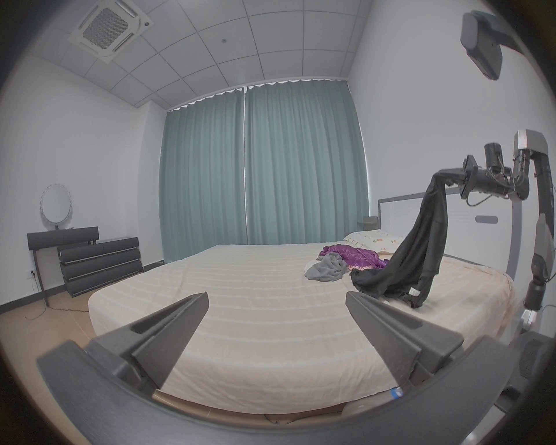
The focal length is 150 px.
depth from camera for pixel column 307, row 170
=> 1.91 metres
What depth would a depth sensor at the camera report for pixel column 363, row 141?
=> 1.77 metres
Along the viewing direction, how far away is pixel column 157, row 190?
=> 2.13 metres
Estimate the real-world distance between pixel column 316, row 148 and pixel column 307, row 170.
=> 0.35 metres
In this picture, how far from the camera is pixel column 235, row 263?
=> 1.03 metres
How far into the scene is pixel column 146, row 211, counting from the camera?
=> 1.93 metres
